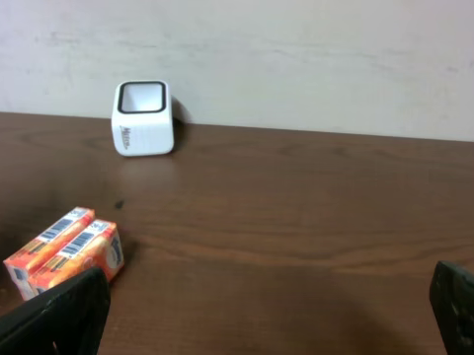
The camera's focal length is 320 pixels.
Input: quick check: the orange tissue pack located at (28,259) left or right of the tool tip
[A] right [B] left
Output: [B] left
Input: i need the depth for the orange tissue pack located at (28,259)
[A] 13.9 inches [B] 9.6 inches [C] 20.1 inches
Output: [B] 9.6 inches
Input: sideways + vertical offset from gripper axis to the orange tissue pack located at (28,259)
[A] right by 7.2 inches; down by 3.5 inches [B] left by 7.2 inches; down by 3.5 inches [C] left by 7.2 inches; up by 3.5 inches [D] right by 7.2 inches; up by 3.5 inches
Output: [B] left by 7.2 inches; down by 3.5 inches
